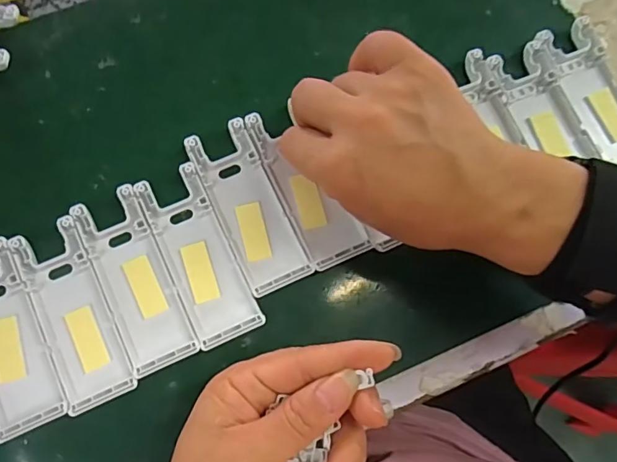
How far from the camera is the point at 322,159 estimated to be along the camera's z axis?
0.230 metres

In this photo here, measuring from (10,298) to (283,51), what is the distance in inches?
9.11

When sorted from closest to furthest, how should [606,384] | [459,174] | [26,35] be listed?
[459,174] → [26,35] → [606,384]

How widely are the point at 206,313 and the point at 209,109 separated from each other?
0.430ft

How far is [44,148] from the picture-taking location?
0.928 ft

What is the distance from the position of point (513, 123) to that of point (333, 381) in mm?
208

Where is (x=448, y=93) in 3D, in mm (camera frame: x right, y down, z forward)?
(62, -62, 230)

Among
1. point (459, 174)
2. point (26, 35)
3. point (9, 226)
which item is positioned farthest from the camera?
point (26, 35)

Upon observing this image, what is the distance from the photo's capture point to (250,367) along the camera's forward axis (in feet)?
0.762

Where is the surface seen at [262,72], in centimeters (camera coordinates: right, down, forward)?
(-3.2, -10.5, 31.9)

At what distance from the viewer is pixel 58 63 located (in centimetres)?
29.6

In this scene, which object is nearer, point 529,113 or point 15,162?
point 15,162

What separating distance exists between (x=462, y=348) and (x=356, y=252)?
8.4 cm

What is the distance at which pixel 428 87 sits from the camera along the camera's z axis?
0.226 meters

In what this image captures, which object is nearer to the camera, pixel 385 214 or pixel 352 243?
pixel 385 214

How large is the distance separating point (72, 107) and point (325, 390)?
230mm

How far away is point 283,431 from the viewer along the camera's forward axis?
0.693 feet

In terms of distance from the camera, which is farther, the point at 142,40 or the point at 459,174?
the point at 142,40

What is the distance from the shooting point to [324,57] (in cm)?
32.5

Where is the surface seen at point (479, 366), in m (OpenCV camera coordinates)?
(0.097, 0.079, 0.297)

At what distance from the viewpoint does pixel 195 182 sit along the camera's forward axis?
28.6 centimetres

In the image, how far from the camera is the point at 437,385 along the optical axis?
290 millimetres

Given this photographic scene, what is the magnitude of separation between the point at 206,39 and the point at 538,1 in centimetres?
23.0
